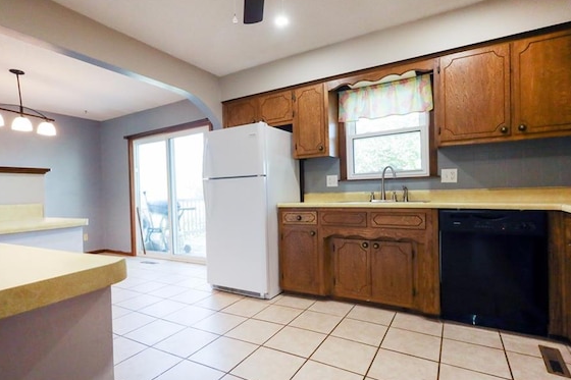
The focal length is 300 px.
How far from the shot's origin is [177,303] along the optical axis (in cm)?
280

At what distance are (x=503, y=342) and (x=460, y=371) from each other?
0.54 m

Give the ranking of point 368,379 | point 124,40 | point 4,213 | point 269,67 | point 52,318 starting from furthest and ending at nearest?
point 269,67
point 124,40
point 4,213
point 368,379
point 52,318

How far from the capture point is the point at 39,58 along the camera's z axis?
9.80 feet

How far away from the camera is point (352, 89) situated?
3.06 meters

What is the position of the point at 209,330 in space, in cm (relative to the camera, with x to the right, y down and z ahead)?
(-56, 104, 220)

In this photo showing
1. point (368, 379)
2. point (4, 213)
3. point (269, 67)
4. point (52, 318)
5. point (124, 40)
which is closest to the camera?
point (52, 318)

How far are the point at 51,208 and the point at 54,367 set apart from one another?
540 centimetres

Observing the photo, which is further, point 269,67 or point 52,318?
point 269,67

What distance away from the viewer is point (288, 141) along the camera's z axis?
3169 millimetres

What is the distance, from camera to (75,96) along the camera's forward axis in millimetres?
4164

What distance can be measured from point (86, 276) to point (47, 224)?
1.73 m

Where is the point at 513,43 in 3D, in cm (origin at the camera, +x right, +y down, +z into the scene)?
(169, -109, 231)

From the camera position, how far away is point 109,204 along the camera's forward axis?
5456 mm

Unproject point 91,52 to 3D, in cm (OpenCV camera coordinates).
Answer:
(-152, -107, 233)

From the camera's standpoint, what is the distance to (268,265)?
2806mm

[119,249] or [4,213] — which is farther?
[119,249]

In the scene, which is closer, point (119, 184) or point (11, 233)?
point (11, 233)

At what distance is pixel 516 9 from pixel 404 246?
1.93 m

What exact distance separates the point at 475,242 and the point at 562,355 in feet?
2.45

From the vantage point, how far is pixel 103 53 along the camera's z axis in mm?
2414

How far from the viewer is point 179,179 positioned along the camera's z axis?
189 inches

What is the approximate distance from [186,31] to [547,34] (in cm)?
276
